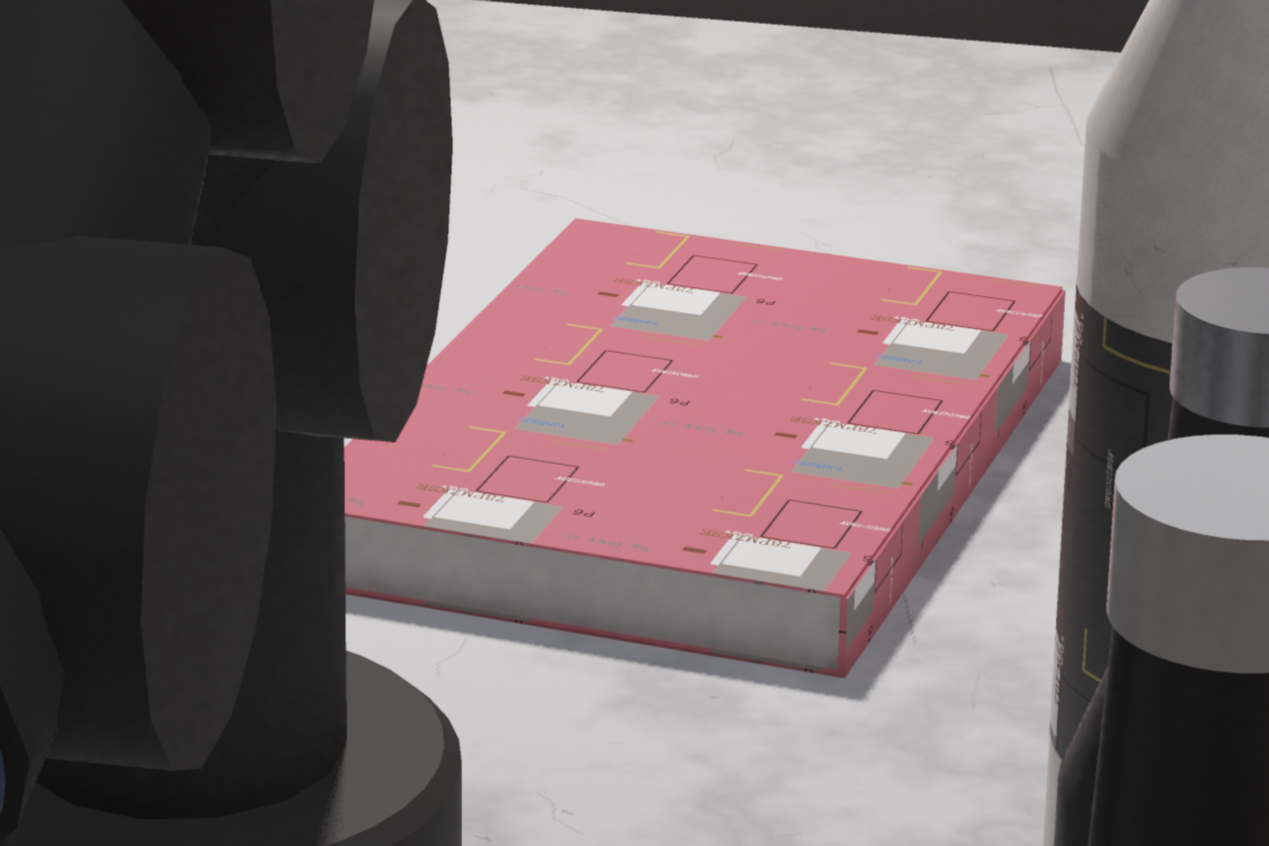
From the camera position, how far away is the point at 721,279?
1351 millimetres

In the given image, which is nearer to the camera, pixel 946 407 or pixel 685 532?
pixel 685 532

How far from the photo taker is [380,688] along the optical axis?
42.56 inches

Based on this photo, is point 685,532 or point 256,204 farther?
point 685,532

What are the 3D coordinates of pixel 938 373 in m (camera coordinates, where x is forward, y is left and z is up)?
(1.289, -0.084, 0.014)

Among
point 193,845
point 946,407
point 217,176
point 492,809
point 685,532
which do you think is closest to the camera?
point 217,176

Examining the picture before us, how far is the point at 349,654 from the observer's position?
1.097 m

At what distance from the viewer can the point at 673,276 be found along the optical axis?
135.2 cm

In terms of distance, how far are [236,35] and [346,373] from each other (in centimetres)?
11.8

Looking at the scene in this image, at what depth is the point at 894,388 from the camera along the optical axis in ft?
4.197

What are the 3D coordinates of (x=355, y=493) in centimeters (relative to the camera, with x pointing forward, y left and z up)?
(120.9, 7.2, -1.8)

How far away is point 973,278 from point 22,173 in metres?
0.553

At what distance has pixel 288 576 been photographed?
1010 millimetres

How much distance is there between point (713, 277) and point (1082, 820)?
21.81 inches

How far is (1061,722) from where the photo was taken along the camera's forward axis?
104.2cm

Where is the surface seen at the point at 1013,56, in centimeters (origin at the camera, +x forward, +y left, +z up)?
(160.8, -13.1, 12.7)

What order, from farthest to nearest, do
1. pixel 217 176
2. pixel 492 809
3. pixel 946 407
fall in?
pixel 946 407, pixel 492 809, pixel 217 176

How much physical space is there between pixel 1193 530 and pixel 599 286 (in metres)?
0.815

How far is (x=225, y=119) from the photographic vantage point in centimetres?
88.0

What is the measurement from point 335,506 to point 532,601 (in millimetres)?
175

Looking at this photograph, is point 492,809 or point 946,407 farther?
point 946,407

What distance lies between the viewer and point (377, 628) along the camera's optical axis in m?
1.189

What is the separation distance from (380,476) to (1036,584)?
17.4 cm
